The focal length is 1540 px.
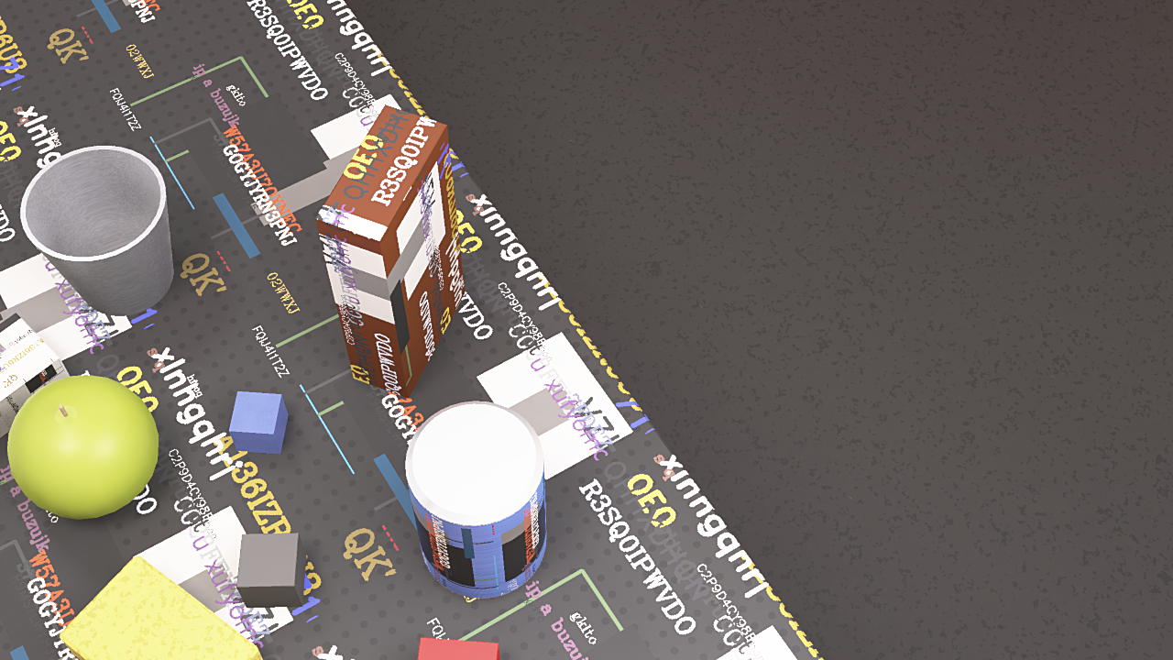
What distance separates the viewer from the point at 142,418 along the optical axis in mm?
893

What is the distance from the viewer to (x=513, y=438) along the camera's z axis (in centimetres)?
82.8

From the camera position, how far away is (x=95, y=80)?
1099 mm

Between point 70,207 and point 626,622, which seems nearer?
point 626,622

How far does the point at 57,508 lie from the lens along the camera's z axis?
878mm

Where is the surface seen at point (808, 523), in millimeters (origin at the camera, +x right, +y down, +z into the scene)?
(262, 229, 1821)

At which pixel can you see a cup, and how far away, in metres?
(103, 221), 1.006 metres

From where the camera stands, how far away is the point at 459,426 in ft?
2.73

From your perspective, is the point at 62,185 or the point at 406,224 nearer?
the point at 406,224

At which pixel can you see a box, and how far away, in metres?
[394,249], 0.846 metres

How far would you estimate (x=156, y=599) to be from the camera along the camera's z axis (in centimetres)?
86.1

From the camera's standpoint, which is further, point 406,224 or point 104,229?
point 104,229

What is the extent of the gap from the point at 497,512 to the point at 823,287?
49.24 inches

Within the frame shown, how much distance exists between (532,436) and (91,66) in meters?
0.49

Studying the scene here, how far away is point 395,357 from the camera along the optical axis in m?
0.92

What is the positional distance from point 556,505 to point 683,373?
1.01 m

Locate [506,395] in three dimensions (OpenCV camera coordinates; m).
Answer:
(-0.050, 0.041, 0.968)

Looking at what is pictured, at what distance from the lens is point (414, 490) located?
0.81m

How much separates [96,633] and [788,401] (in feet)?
3.87
